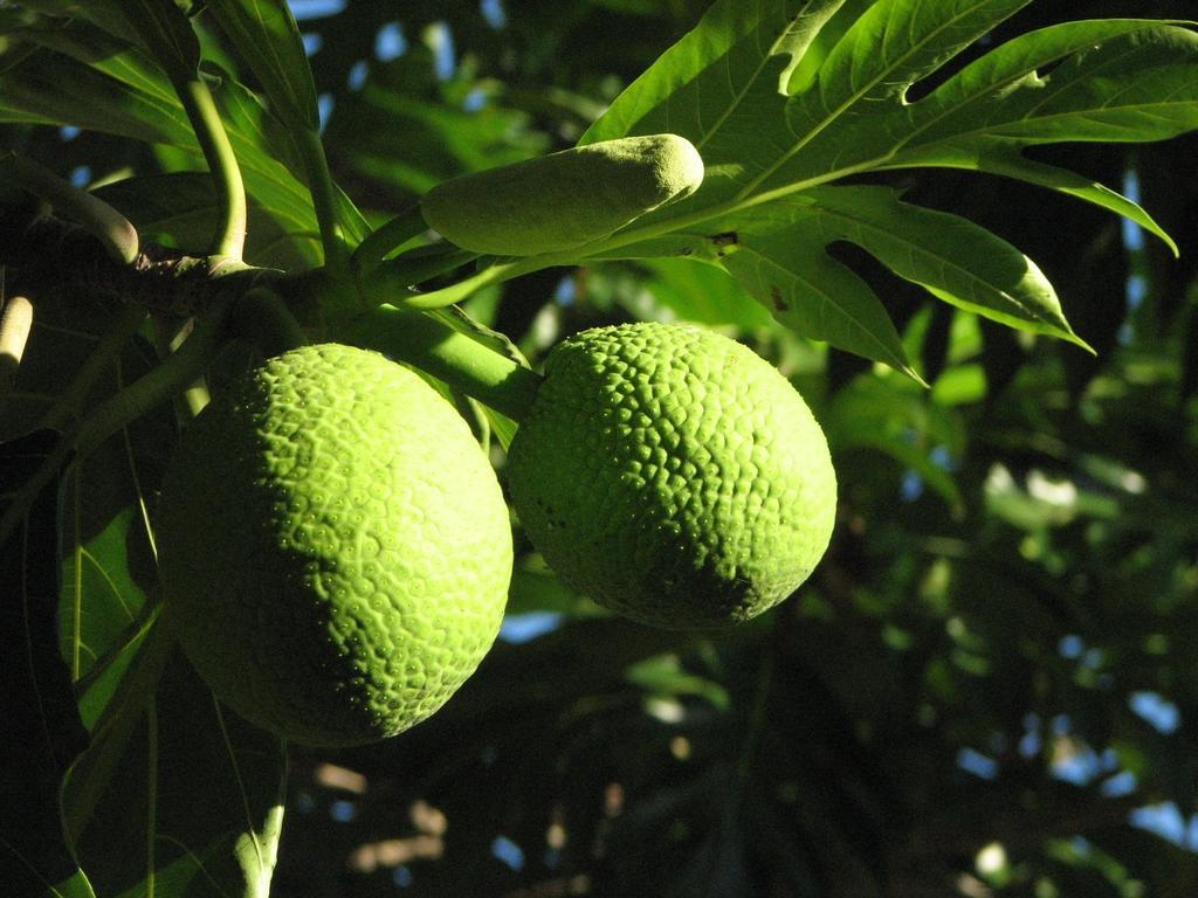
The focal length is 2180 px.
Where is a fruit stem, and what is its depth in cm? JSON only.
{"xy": [446, 356], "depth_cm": 91.3}
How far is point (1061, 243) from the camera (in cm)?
127.0
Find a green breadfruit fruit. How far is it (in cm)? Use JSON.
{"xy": [334, 545], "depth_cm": 80.1}
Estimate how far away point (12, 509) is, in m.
0.89
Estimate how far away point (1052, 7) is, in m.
1.25
